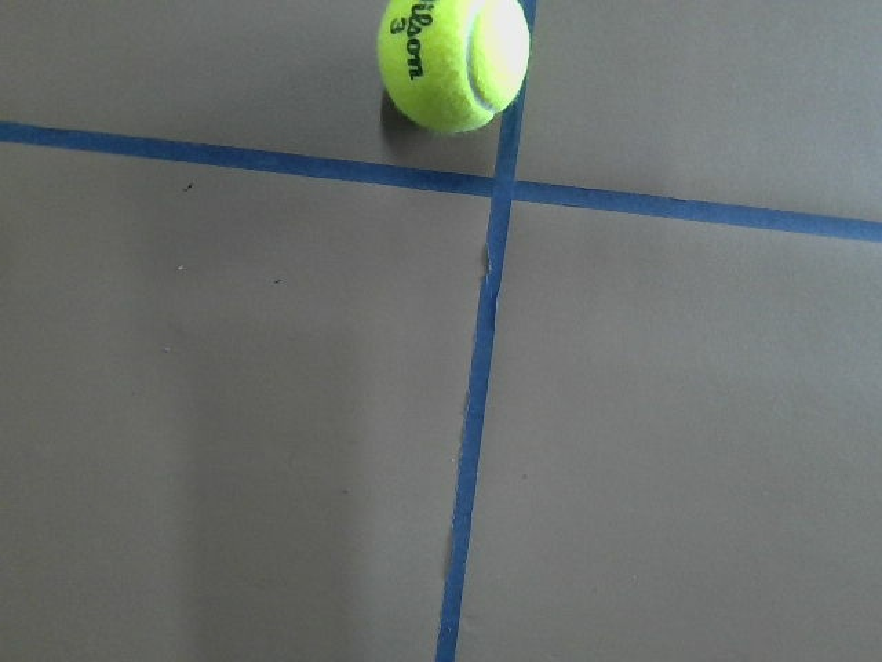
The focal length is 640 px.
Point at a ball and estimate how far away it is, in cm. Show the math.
Pixel: (455, 55)
Endpoints: (379, 66), (527, 66)
Apparent size = 527 - 379 = 148 px
Actual size: about 6.3 cm
Distance = focal length * actual size / apparent size = 640 * 6.3 / 148 = 27.2 cm
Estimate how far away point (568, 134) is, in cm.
32.0
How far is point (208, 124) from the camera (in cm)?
32.1
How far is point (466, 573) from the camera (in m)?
0.339
